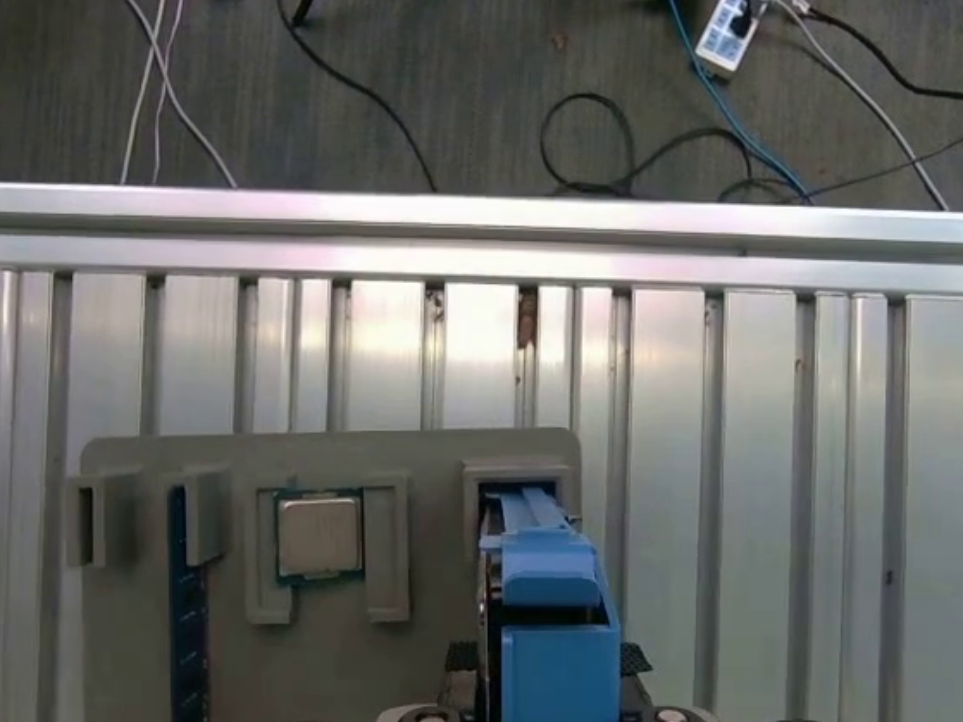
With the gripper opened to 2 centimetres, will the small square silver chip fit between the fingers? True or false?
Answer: false
